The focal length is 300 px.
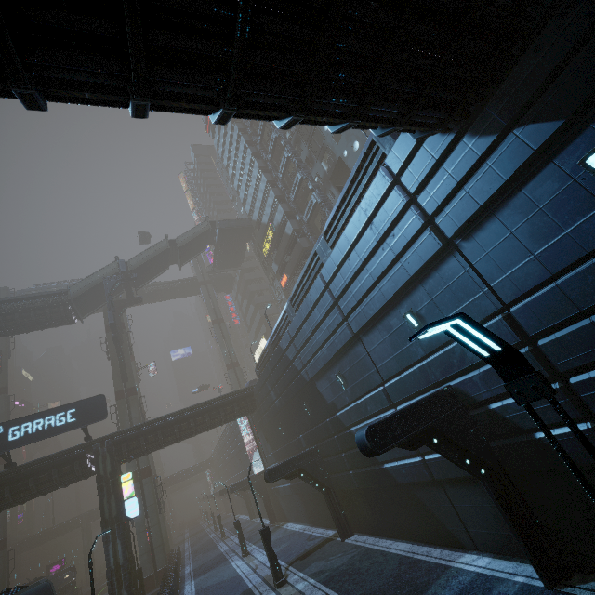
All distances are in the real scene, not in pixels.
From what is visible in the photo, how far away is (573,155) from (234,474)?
188ft

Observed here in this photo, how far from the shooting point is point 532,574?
7.89m

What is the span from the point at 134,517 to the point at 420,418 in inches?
971

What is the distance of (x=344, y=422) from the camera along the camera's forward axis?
15367mm

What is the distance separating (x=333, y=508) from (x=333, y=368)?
8.64 meters

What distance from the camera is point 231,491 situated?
31078 mm

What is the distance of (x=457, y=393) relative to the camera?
916 centimetres

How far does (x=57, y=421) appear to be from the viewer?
21734mm

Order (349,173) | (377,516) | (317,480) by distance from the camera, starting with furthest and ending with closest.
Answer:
(349,173), (317,480), (377,516)

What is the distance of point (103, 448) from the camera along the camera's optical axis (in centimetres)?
2594

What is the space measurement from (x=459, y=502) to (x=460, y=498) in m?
0.18

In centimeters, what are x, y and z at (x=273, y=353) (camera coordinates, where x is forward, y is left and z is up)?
(2244, 179, -424)

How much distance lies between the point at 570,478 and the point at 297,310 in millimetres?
12946

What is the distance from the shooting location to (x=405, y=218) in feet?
31.5

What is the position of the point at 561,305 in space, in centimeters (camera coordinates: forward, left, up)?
(648, -574, -17)

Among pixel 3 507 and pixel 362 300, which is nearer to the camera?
pixel 362 300

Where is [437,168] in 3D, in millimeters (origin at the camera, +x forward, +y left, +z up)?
(8531, -4012, 3692)

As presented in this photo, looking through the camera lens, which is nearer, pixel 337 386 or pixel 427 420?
pixel 427 420

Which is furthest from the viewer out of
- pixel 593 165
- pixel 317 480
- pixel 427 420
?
pixel 317 480

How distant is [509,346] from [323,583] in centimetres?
1548

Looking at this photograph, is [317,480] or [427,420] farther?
[317,480]

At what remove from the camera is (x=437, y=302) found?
9.42 m

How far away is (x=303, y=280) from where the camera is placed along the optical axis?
1734cm
